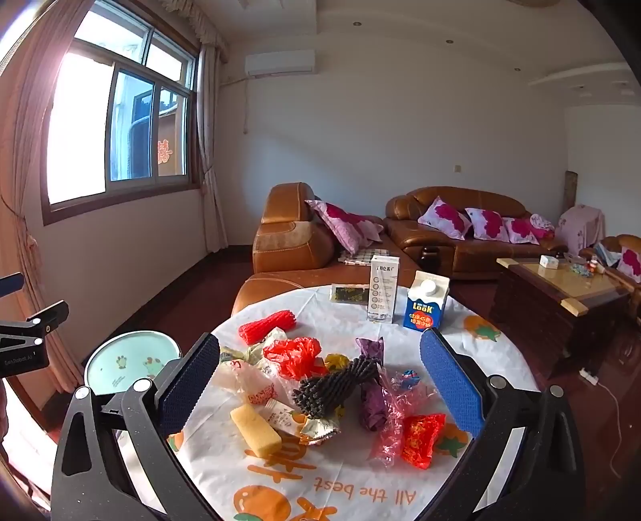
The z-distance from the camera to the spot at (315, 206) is 1655 millimetres.
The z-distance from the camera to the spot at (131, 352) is 416 millimetres.
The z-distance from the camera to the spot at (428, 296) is 427 millimetres.
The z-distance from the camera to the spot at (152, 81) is 1289 millimetres.
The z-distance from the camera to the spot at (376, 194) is 2731 millimetres.
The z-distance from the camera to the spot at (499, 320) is 1372 millimetres.
